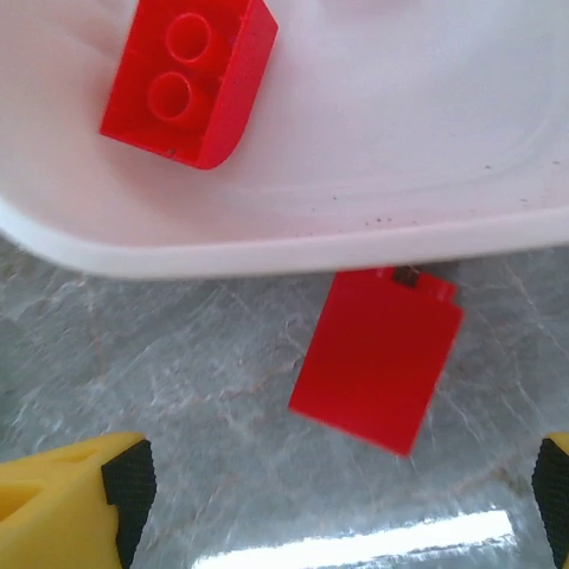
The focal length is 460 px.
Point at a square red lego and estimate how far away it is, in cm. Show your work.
Pixel: (388, 326)
Opposite edges: (317, 326), (438, 374)
Span in pixels = sqrt((438 - 317)**2 + (374 - 326)**2) = 130 px
True span ~ 3.1 cm
Distance from the camera = focal length * true span / span in pixels = 460 * 3.1 / 130 = 11.0 cm
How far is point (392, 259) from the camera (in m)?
0.075
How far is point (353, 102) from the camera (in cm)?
13.8
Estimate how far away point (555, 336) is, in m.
0.134
